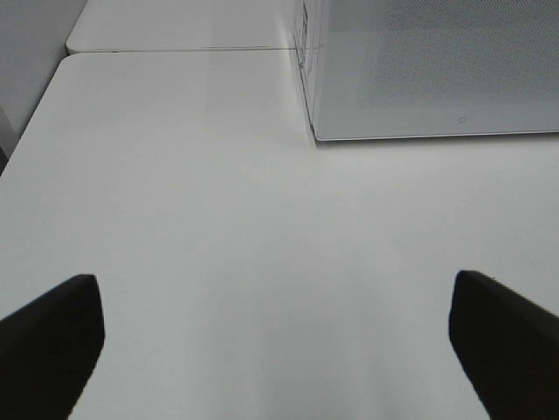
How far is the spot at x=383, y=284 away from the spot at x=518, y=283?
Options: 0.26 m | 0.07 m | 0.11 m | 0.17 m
0.11 m
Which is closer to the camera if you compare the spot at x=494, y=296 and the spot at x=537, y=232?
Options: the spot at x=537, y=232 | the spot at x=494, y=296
the spot at x=494, y=296
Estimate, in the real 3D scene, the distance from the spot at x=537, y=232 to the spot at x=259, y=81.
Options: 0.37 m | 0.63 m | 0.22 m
0.37 m
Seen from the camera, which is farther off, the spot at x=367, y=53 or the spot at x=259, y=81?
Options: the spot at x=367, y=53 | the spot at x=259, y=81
the spot at x=259, y=81
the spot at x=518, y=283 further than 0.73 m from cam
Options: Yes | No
No
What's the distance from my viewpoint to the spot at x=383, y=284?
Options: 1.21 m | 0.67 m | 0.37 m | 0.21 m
0.37 m
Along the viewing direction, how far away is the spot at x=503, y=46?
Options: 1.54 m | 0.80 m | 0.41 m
0.41 m
